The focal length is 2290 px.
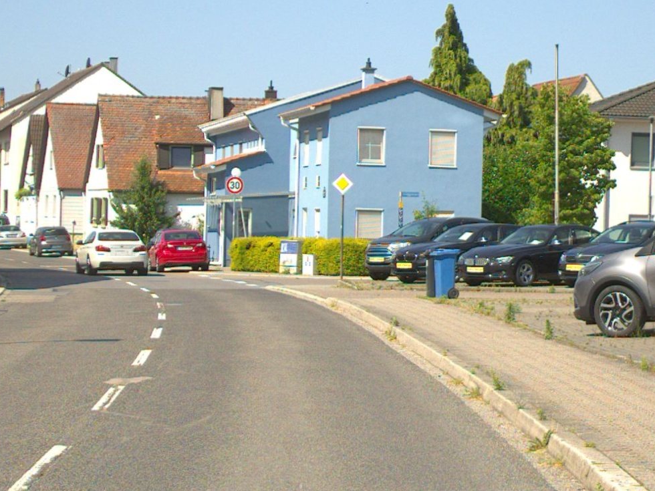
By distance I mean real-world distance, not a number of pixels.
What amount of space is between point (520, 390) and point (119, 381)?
173 inches

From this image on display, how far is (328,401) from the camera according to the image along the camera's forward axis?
19316 mm

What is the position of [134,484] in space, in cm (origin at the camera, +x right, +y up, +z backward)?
(-111, -137, -1321)

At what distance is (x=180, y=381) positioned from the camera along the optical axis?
21.6 meters

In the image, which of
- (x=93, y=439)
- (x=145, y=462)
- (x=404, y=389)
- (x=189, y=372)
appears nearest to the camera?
(x=145, y=462)

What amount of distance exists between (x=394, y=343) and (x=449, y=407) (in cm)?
961

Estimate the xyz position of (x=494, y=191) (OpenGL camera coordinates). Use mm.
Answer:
(5759, 1856, -79027)

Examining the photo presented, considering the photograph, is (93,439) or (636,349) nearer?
(93,439)

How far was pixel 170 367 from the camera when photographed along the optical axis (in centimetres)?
2357

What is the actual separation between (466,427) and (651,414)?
1370mm

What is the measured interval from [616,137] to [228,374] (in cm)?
4310

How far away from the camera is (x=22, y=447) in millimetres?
15187

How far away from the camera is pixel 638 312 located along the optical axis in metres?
27.3

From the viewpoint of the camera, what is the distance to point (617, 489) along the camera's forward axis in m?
12.4

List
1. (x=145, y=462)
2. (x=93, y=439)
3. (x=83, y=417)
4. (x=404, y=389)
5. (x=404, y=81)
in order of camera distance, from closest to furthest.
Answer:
(x=145, y=462) → (x=93, y=439) → (x=83, y=417) → (x=404, y=389) → (x=404, y=81)

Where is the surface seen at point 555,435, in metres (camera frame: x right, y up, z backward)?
(1.57, -1.30, -15.81)

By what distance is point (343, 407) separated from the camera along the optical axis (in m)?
18.5

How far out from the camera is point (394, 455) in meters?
14.8

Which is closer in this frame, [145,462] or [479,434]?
[145,462]

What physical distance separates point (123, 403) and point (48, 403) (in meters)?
0.66

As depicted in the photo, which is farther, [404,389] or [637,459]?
[404,389]

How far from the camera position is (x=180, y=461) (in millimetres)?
14497

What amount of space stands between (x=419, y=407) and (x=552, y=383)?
1681 mm
